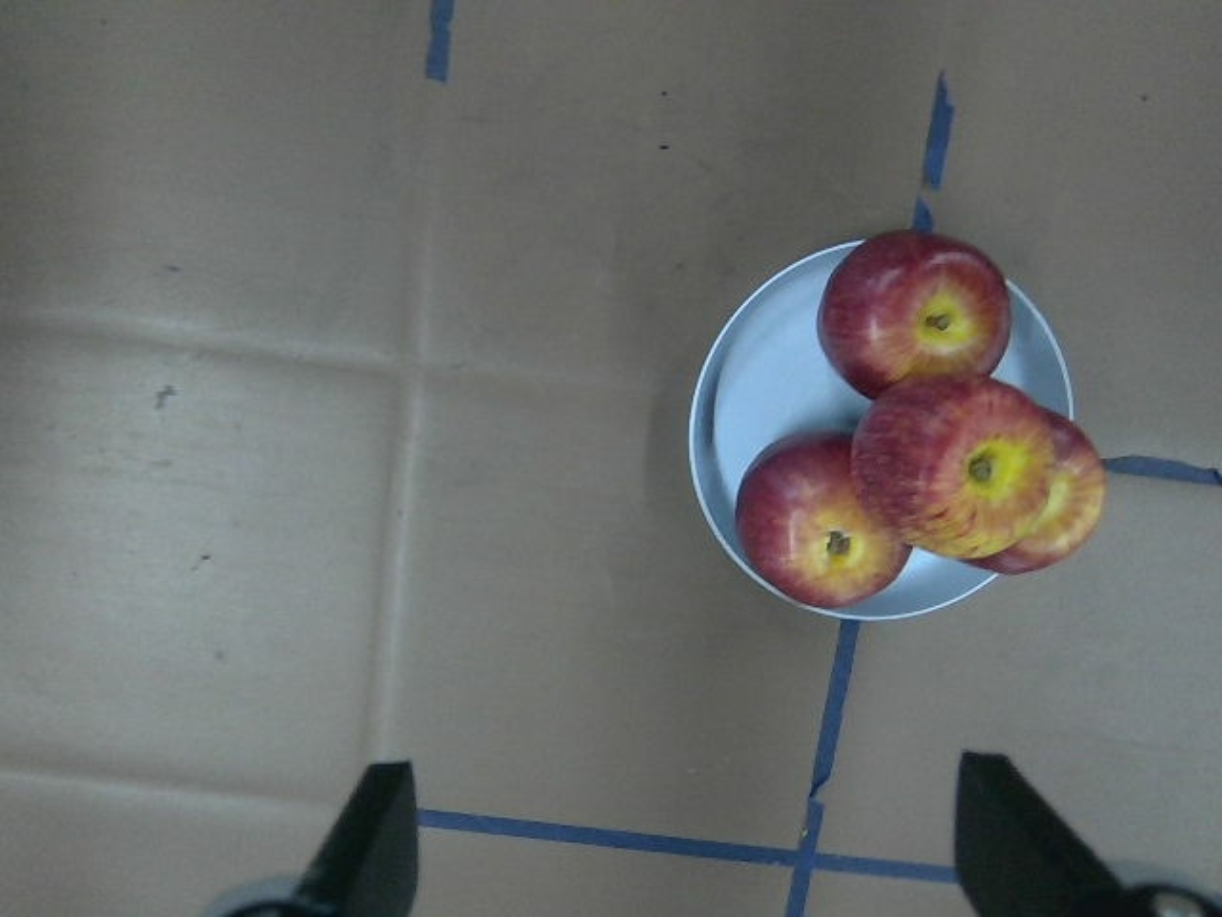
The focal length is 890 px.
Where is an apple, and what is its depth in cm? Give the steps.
Pixel: (913, 304)
Edge pixels: (818, 327), (1005, 289)
Size in the image = √((1005 − 818)² + (327 − 289)²) = 191 px
Actual size ≈ 7.5 cm
Distance from the camera = focal length × actual size ÷ size in the image = 890 × 7.5 ÷ 191 = 34.9 cm
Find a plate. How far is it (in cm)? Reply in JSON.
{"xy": [770, 386], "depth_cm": 42.8}
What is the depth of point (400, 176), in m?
0.413
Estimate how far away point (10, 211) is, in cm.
41.1
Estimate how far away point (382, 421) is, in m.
0.433
